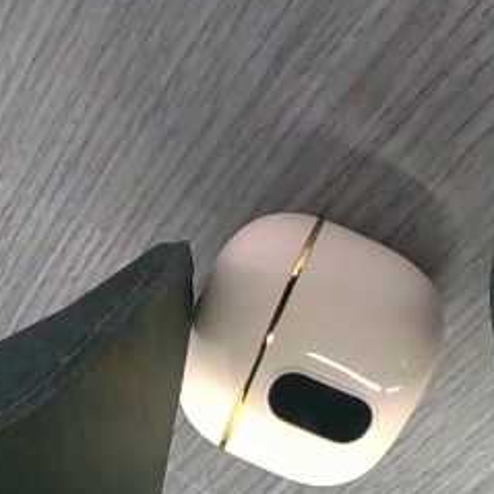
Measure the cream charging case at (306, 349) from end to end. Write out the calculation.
Physical span ≈ 4.3 cm
Opposite edges: (198, 300), (419, 400)
Span in pixels = √((419 - 198)² + (400 - 300)²) = 243 px
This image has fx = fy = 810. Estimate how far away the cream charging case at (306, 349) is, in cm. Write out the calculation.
Depth = focal length × physical span / span in pixels = 810 × 4.3 / 243 = 14.3 cm
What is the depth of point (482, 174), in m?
0.14
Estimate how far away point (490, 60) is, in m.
0.14
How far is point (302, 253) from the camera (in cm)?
13.9
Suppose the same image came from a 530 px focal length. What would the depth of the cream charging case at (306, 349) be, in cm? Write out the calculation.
Depth = focal length × physical span / span in pixels = 530 × 4.3 / 243 = 9.4 cm
